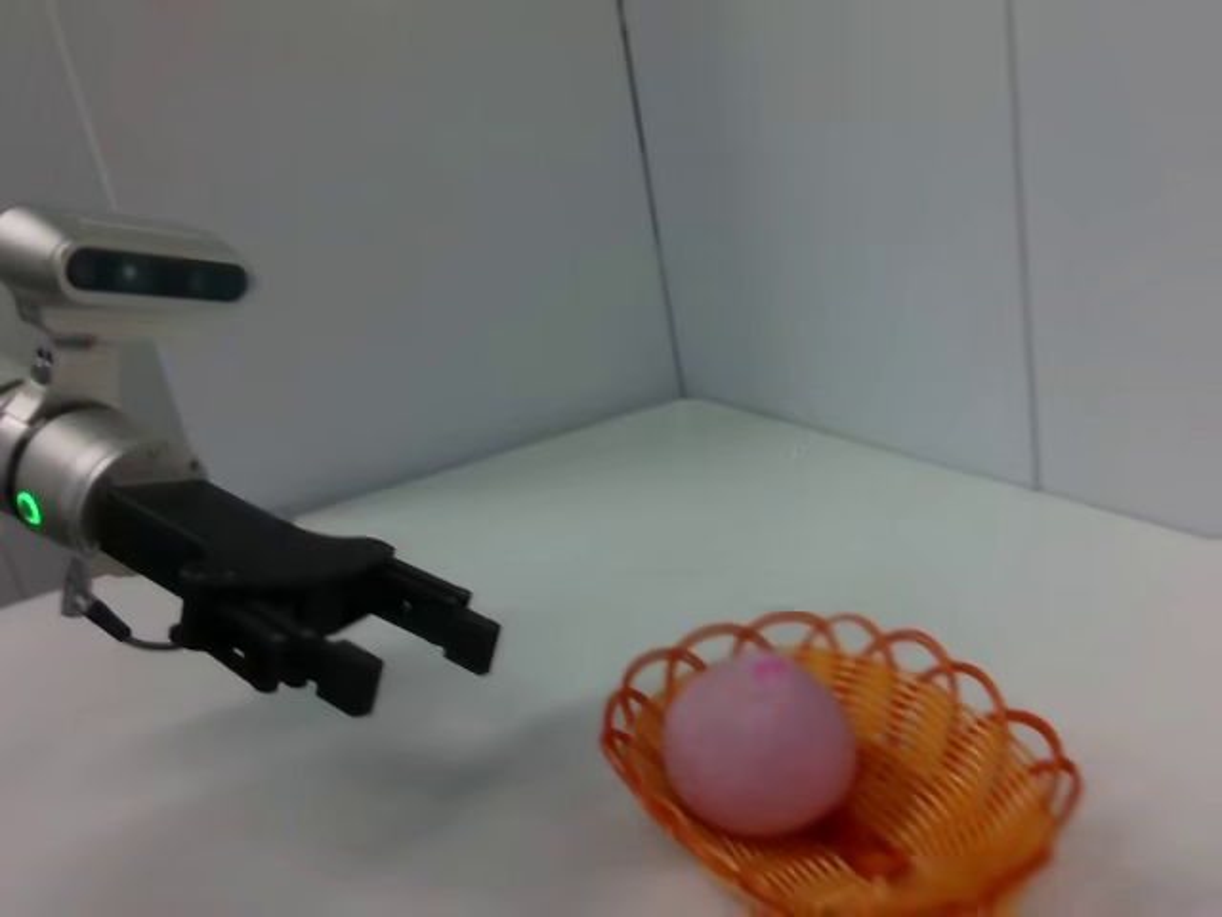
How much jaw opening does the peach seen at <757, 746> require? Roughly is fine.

6 cm

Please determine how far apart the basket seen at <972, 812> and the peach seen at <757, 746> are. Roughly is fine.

7 cm

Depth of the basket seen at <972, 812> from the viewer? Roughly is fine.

38 cm

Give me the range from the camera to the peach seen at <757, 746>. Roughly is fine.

38 cm

